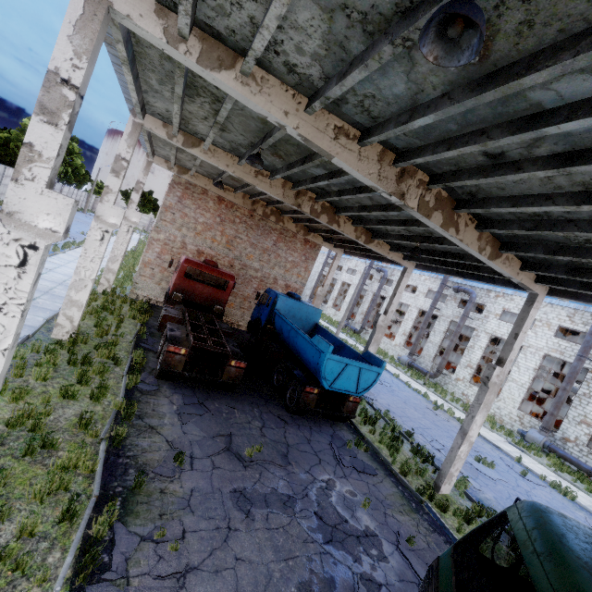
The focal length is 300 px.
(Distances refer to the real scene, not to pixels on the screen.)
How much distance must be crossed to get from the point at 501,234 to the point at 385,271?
34436 mm

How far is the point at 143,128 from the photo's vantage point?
9.79 metres

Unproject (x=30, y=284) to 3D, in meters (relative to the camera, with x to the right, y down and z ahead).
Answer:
(-4.09, -0.18, 4.55)

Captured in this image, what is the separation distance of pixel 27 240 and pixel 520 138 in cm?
733

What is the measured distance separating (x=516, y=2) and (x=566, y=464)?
2906 centimetres

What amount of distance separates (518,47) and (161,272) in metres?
18.1

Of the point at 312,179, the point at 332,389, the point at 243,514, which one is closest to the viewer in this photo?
the point at 243,514

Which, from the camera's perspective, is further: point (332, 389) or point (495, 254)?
point (332, 389)

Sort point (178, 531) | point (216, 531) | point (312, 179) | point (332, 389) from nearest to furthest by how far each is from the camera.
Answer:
point (178, 531) → point (216, 531) → point (312, 179) → point (332, 389)

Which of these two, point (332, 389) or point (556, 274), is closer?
point (556, 274)

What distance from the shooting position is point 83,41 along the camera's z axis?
414cm

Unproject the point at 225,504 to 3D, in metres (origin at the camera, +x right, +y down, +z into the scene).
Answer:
(-1.52, 4.47, 6.35)

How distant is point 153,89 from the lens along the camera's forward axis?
753 cm

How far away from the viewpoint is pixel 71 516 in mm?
4793

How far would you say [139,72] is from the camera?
6.87m

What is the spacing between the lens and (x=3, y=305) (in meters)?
4.48

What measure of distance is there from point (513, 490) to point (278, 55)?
58.9 feet

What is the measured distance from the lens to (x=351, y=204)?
460 inches

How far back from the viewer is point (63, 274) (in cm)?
1669

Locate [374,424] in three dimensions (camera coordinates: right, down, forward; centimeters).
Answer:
(357, 585, 1351)

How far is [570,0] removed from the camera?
8.63 ft

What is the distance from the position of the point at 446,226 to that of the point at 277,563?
8223 mm

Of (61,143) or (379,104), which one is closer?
(61,143)
